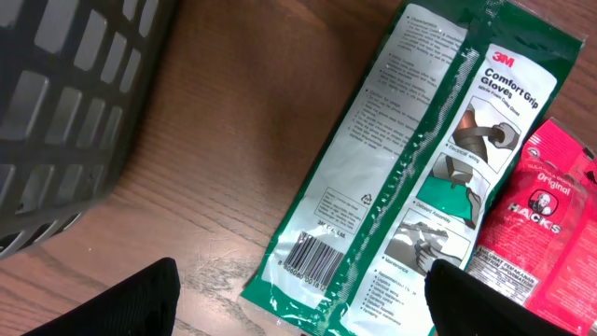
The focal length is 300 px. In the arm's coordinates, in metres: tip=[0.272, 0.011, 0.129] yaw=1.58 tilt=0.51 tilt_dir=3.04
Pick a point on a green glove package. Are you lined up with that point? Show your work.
Green glove package: at (473, 62)
Where the gripper would land: (287, 221)
Error right in the picture ≈ 0.137 m
Error up in the picture ≈ 0.122 m
Picture right, in the arm's axes = (cos(yaw), sin(yaw)) = (cos(1.58), sin(1.58)) = (-0.009, 1.000)
Picture up, in the arm's axes = (-sin(yaw), cos(yaw)) = (-1.000, -0.009)
Move = error right * picture right + error up * picture up = 0.137 * (-0.009, 1.000) + 0.122 * (-1.000, -0.009) = (-0.123, 0.136) m
Goal = tip + move = (0.272, 0.011) + (-0.123, 0.136) = (0.149, 0.147) m
Length of the move = sqrt((-0.123)^2 + 0.136^2) = 0.183 m
Lined up (within 0.02 m)? 0.183 >= 0.02, so no
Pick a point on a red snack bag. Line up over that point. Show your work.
Red snack bag: at (534, 261)
Where the gripper would land: (287, 221)
Error right in the picture ≈ 0.172 m
Error up in the picture ≈ -0.024 m
Picture right, in the arm's axes = (cos(yaw), sin(yaw)) = (cos(1.58), sin(1.58)) = (-0.009, 1.000)
Picture up, in the arm's axes = (-sin(yaw), cos(yaw)) = (-1.000, -0.009)
Move = error right * picture right + error up * picture up = 0.172 * (-0.009, 1.000) + (-0.024) * (-1.000, -0.009) = (0.022, 0.172) m
Goal = tip + move = (0.272, 0.011) + (0.022, 0.172) = (0.294, 0.183) m
Length of the move = sqrt(0.022^2 + 0.172^2) = 0.173 m
Lined up to begin with (within 0.02 m)? 0.173 >= 0.02, so no
